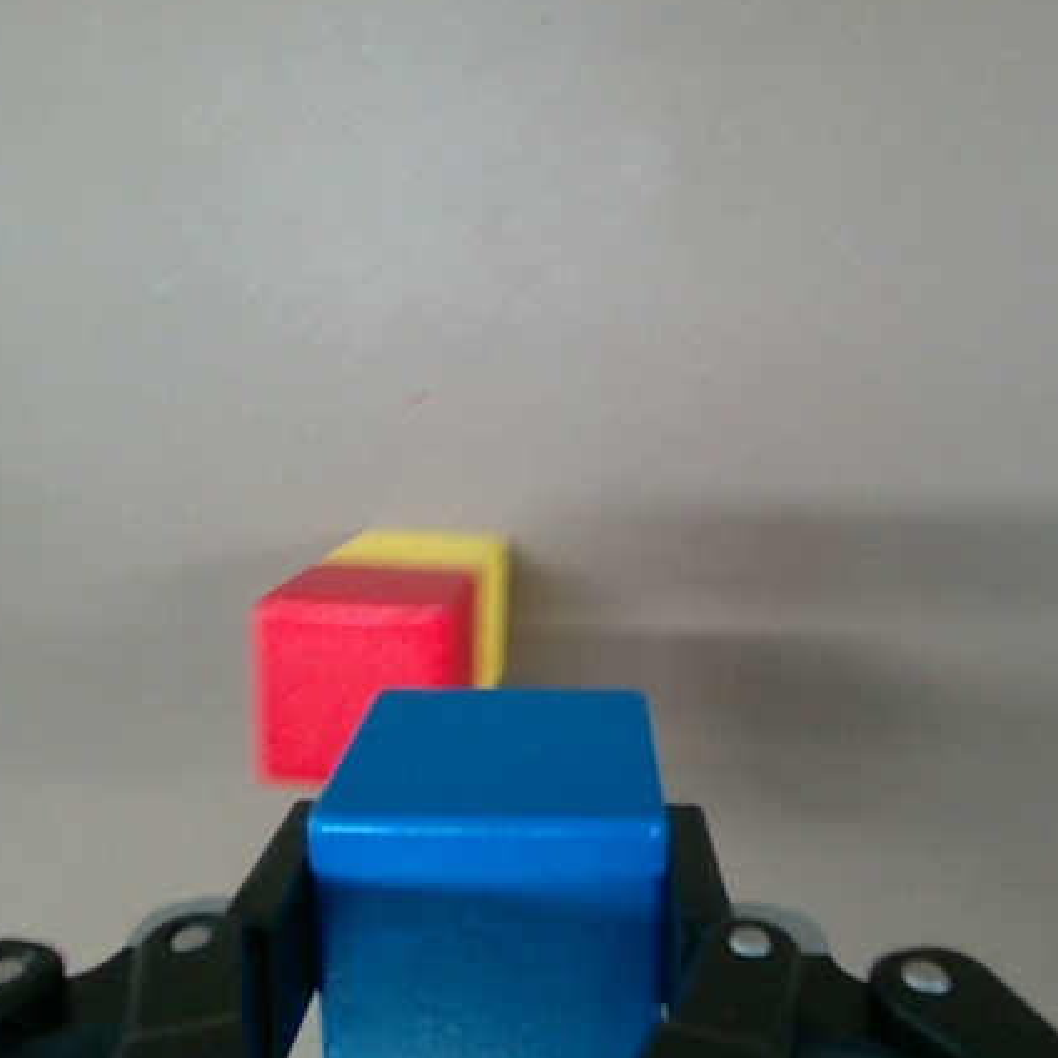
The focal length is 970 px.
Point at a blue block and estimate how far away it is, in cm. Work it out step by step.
Position in the image: (487, 834)
Endpoints: (318, 895), (662, 895)
Size in pixels = 662 - 318 = 344 px
Actual size ≈ 4.8 cm
Depth = focal length · actual size / size in pixels = 970 · 4.8 / 344 = 13.5 cm
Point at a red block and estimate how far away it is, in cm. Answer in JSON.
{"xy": [343, 635], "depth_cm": 23.5}
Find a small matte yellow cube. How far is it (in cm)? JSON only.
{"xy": [480, 555], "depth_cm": 30.7}
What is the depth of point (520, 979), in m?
0.13
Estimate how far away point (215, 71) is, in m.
0.32
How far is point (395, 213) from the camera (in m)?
0.32
